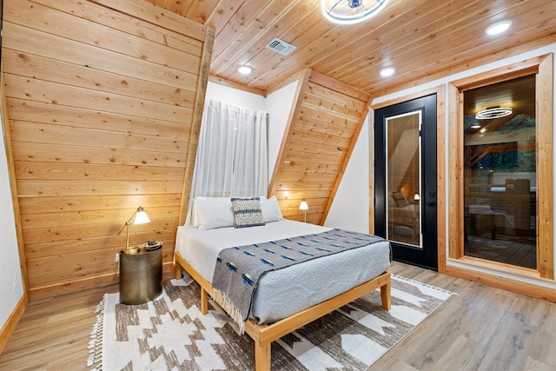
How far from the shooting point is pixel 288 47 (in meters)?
2.57

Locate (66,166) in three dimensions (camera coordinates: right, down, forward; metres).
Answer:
(-1.90, -0.17, 2.27)

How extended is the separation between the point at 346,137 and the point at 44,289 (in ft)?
14.0

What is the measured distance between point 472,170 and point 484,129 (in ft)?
1.69

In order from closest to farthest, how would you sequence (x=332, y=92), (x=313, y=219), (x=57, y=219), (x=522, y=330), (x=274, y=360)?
(x=274, y=360), (x=522, y=330), (x=57, y=219), (x=332, y=92), (x=313, y=219)

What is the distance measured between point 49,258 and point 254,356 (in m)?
2.37

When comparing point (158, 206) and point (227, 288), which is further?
point (158, 206)

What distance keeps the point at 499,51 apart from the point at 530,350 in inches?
114

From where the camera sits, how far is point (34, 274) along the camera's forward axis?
2.54 metres

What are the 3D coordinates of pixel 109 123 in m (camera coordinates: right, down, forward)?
(-1.50, -0.55, 2.25)

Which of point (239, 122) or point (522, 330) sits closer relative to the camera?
point (522, 330)

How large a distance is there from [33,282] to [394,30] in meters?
4.29

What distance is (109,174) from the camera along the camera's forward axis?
2484 millimetres

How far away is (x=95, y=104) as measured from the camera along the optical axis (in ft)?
6.97

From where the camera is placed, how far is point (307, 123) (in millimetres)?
3510

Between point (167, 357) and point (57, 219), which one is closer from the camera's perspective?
point (167, 357)

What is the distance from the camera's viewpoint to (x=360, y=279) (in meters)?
2.12

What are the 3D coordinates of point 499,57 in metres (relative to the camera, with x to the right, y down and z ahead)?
(2.45, -1.42, 2.79)

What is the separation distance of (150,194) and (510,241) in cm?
419

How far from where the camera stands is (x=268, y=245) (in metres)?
2.22

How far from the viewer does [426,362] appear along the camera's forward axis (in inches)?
66.8

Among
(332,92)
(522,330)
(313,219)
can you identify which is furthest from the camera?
(313,219)

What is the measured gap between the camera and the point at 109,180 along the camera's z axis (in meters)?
2.52
